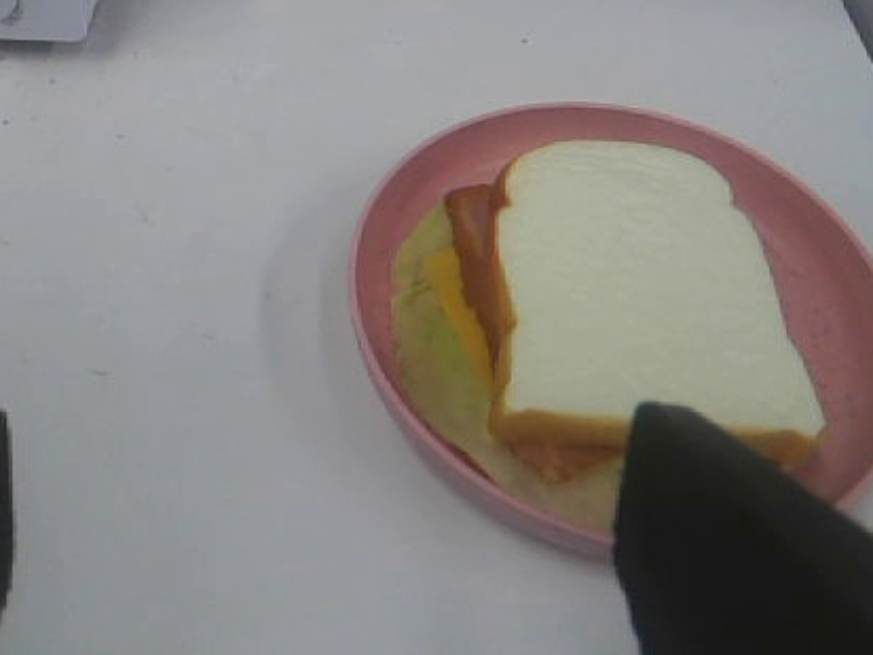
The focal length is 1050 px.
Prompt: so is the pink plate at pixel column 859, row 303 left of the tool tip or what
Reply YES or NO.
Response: NO

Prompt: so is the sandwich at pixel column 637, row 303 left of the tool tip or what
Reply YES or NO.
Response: NO

